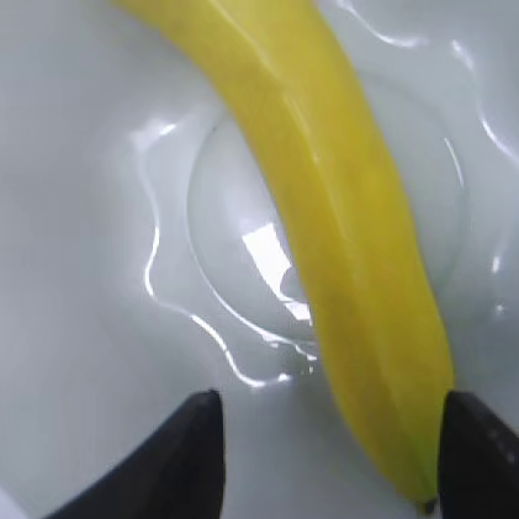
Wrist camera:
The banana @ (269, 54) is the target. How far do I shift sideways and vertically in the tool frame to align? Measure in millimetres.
Left by 15 mm, up by 72 mm.
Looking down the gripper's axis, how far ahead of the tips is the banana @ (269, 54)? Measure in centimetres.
~6 cm.
